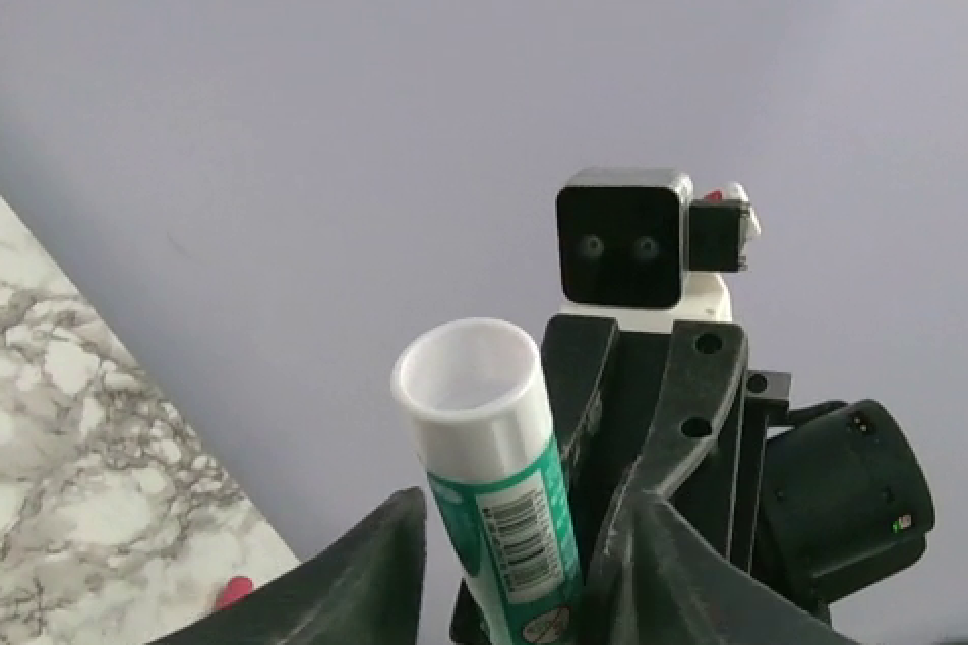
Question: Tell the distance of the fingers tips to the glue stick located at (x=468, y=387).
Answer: The fingertips are 4.9 cm from the glue stick located at (x=468, y=387).

